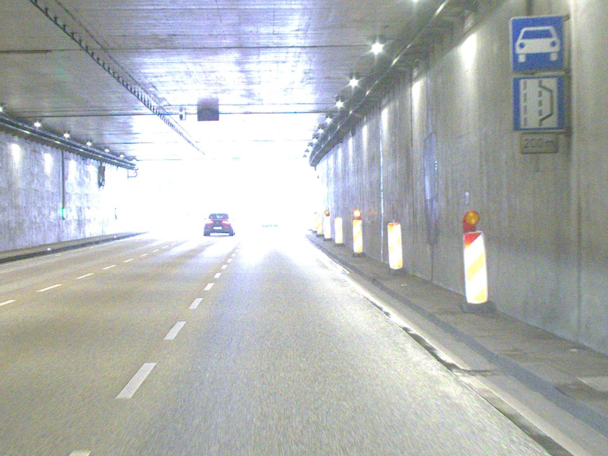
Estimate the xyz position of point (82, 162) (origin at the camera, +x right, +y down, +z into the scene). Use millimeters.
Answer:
(-10441, -3058, 73370)

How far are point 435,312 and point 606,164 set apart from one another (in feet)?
26.7

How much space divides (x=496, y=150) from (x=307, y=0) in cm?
528

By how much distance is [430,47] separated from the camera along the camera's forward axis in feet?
97.0

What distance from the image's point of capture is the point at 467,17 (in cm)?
2510

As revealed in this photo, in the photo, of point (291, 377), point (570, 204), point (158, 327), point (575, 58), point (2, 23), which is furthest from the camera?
point (2, 23)

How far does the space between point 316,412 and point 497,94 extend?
38.1 feet

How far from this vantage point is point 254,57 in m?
36.3

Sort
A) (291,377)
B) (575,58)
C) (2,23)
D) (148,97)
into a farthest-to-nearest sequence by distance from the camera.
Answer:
(148,97)
(2,23)
(575,58)
(291,377)

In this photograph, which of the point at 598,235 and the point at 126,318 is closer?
the point at 598,235

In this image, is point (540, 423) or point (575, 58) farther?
point (575, 58)

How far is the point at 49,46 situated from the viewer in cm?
3313

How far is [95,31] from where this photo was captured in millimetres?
30505

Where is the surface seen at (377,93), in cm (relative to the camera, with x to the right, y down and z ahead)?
(209, -382, 4448)

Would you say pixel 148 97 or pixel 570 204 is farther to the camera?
pixel 148 97

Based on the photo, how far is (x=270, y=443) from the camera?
34.8ft

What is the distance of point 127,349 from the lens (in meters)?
17.8

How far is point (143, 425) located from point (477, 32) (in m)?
14.9

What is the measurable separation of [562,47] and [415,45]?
1803cm

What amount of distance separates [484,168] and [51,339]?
8.54 metres

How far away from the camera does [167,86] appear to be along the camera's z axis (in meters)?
44.4

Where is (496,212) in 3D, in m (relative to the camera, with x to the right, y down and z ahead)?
(2.88, -0.22, 23.36)

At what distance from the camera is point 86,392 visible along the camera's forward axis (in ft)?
44.5
